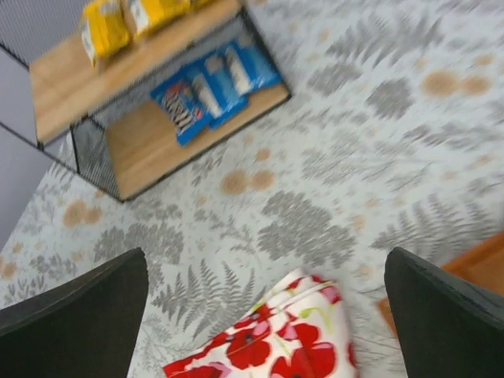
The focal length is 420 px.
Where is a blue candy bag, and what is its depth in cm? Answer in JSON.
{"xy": [174, 97], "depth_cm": 62.8}
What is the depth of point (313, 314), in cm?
41.2
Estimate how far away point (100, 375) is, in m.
0.11
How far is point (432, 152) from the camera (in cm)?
47.6
